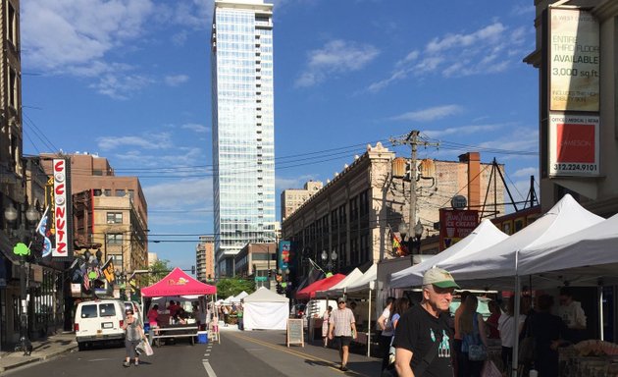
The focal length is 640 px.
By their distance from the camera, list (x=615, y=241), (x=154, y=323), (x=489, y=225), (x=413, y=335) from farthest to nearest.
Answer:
(x=154, y=323)
(x=489, y=225)
(x=615, y=241)
(x=413, y=335)

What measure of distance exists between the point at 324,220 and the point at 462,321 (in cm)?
5397

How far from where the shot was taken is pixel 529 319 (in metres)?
8.98

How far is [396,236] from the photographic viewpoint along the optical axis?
45.2 m

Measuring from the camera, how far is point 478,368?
350 inches

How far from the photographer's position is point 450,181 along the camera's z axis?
5044 centimetres

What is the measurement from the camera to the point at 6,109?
103ft

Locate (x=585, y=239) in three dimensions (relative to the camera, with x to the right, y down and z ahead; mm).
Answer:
(3294, 603, 7691)

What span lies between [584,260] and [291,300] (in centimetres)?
7027

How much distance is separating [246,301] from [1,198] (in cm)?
1801

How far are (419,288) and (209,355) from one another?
875cm

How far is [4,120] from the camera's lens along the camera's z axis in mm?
30391

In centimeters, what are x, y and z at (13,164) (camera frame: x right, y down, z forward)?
(-1454, -118, 3170)

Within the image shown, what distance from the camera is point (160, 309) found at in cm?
3412

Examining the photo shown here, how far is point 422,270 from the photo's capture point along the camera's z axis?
12.5 m

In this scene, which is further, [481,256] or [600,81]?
[600,81]

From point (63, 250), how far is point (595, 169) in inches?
1071

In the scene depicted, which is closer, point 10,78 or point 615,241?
point 615,241

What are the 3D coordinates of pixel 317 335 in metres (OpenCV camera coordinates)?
(0.38, 6.75, 29.69)

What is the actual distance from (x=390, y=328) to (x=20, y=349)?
1728cm

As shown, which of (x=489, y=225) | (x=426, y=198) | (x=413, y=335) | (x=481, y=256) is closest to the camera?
(x=413, y=335)

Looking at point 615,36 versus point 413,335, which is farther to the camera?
point 615,36

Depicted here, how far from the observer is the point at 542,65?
14.8m
